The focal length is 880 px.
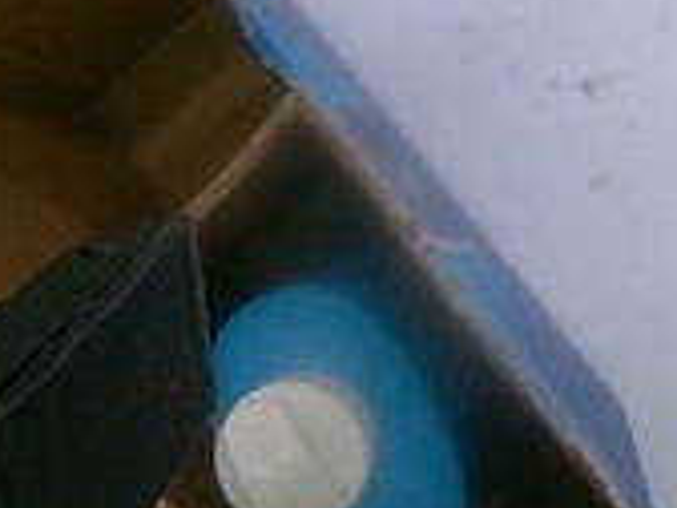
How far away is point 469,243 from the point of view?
1.084ft

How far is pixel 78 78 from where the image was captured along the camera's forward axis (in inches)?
14.57

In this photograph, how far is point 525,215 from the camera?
1.183 feet

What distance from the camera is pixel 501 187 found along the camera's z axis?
0.362 metres

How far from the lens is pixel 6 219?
265mm

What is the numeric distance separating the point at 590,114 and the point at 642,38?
0.128ft

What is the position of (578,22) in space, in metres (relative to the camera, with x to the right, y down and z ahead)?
(0.100, -0.097, 0.350)

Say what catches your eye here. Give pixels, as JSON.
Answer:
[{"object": "bottle", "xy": [340, 437]}]

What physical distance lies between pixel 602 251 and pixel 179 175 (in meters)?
0.179

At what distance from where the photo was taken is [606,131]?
35.1 cm

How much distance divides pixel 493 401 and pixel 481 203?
8.1cm

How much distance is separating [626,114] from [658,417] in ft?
0.421

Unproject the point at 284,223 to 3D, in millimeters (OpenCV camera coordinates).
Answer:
(-20, -13, 364)

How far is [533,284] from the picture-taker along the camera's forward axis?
14.23 inches

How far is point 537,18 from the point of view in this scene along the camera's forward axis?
353mm
